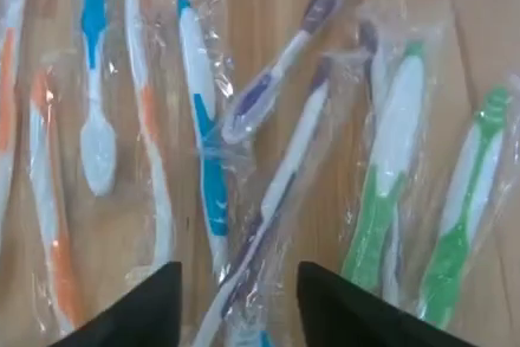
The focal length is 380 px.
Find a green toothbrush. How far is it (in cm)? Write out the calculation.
Position in the image: (470, 188)
Endpoints: (447, 200), (482, 211)
Span in pixels = √((482 − 447)² + (211 − 200)²) = 37 px
Real span ≈ 1.4 cm
Distance from the camera = focal length × real span ÷ span in pixels = 380 × 1.4 ÷ 37 = 14.4 cm
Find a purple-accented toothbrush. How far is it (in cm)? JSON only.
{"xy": [252, 105], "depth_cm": 17.2}
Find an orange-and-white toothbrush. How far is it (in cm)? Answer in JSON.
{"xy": [134, 19], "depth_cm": 19.0}
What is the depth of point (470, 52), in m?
0.18
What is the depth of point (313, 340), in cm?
9.3
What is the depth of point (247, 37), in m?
0.19
